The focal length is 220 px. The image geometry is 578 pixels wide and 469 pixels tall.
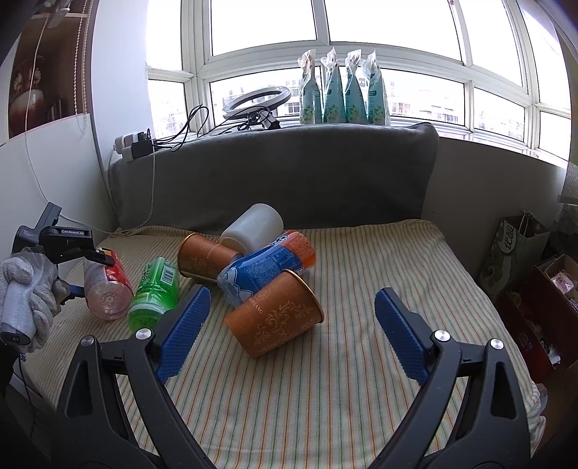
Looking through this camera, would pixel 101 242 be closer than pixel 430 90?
Yes

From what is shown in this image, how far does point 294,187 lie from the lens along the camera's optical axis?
0.44m

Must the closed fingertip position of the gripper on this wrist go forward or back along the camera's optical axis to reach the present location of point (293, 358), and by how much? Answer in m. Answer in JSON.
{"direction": "forward", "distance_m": 0.072}

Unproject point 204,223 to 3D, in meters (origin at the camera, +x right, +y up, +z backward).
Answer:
(-0.198, 0.013, -0.483)

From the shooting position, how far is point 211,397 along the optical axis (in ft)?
0.53

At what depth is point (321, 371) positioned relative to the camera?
18.4cm

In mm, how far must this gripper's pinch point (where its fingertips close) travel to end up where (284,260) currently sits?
144

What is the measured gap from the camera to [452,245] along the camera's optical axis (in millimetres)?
471

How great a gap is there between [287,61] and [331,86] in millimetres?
645

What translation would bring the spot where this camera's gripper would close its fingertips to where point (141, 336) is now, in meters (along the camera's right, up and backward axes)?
(-0.060, -0.006, 0.064)

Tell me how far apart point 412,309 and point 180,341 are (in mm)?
251

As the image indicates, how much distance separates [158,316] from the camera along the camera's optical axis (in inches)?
7.79

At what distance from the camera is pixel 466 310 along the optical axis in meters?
0.20

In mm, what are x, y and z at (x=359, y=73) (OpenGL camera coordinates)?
(186, 423, -474)

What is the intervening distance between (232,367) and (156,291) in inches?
5.07

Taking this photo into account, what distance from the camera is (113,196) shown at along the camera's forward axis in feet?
1.60

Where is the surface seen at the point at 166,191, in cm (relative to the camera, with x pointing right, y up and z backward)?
(-29.5, 8.9, -46.4)

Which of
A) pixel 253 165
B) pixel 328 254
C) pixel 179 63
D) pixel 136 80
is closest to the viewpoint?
pixel 328 254

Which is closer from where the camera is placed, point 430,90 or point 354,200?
point 354,200

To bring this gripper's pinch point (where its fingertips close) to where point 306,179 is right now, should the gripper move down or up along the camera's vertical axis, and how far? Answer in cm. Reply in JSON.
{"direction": "up", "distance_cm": 13.4}

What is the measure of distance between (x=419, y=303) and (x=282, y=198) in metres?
0.32

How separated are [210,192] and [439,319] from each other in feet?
1.54

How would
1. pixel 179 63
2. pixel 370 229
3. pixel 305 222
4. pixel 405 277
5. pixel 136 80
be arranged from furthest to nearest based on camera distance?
pixel 179 63
pixel 136 80
pixel 305 222
pixel 370 229
pixel 405 277

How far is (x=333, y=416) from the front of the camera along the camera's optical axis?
0.14 metres

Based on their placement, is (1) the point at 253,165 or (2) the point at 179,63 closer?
(1) the point at 253,165

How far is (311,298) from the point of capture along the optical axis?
0.20m

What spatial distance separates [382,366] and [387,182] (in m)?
0.35
